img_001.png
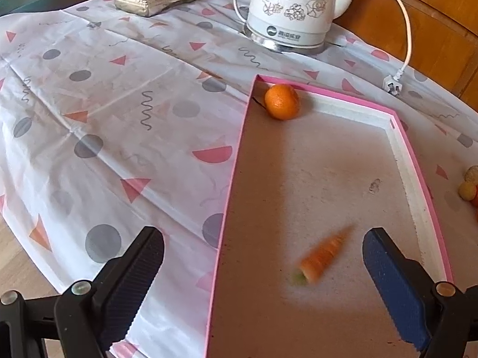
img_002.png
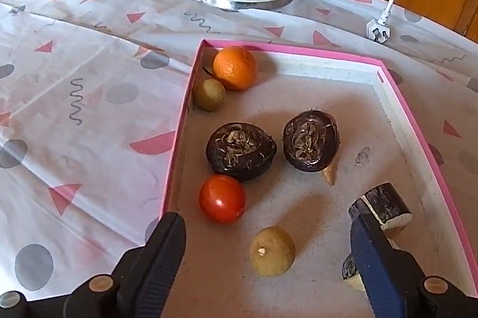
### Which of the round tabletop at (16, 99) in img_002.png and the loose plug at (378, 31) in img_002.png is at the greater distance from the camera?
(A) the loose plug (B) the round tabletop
(A)

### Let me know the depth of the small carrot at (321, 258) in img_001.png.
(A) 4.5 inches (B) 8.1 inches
(B)

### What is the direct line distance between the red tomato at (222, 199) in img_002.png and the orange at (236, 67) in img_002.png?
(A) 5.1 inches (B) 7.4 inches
(A)

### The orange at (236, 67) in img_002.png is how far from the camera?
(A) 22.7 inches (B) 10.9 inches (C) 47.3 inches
(B)

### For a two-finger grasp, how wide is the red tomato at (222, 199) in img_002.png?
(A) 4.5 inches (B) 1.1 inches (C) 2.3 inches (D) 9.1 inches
(B)

